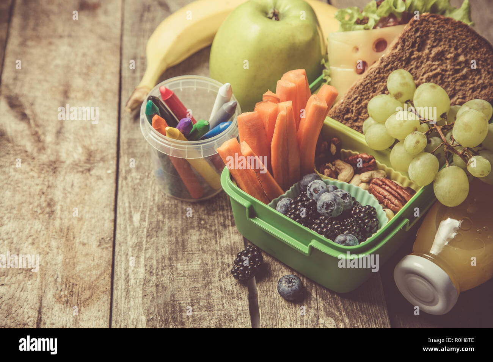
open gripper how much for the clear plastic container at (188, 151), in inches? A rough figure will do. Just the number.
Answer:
3
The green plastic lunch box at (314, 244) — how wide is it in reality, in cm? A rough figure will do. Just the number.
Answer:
13
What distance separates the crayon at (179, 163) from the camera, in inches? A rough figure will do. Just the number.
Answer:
18
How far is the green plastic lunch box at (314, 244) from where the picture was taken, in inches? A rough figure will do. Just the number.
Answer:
16
